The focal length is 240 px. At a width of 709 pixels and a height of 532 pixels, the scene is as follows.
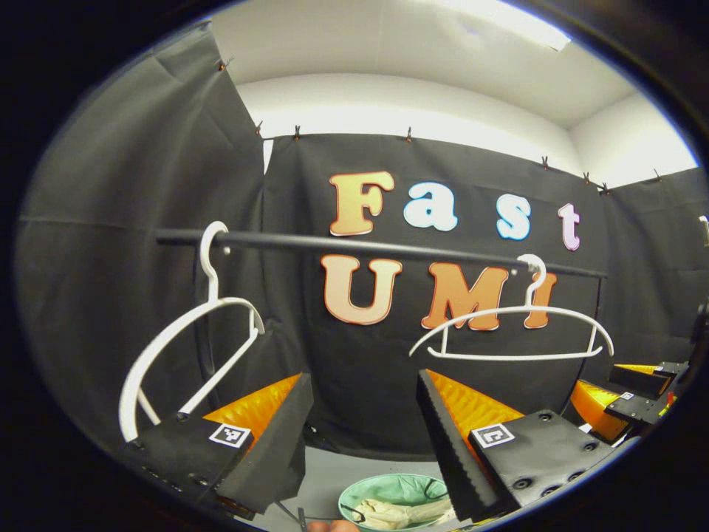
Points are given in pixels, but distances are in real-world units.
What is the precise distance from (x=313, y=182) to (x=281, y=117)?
0.604m

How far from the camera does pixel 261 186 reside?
1.037m

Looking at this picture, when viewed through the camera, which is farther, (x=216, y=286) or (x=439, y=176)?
(x=439, y=176)

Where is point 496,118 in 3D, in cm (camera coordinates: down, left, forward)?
(-108.2, -88.8, 101.6)

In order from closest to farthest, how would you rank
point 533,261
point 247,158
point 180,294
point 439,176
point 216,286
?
point 216,286
point 533,261
point 180,294
point 247,158
point 439,176

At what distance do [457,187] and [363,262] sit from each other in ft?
2.013

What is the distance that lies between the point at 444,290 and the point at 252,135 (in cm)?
118.1

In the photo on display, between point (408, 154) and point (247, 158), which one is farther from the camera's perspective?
point (408, 154)

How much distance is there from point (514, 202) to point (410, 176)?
549mm

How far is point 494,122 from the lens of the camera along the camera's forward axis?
101.8 cm

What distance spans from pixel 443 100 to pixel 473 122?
0.245 m

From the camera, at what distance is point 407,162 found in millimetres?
1047

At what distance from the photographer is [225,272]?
0.753 m

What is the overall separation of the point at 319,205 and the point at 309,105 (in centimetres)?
78.8

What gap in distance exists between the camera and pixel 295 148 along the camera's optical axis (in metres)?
1.101

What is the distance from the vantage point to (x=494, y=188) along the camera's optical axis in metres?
0.972

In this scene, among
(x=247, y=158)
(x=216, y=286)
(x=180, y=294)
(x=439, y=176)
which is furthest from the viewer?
(x=439, y=176)

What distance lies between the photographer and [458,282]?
0.956m

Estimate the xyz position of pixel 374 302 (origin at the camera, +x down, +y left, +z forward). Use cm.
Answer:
(18.0, -8.4, 101.1)

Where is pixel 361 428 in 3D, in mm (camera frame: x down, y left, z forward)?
(1052, -24, 1045)

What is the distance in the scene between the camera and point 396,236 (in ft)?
3.316

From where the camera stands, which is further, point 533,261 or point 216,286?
point 533,261

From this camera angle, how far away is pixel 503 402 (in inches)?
35.15
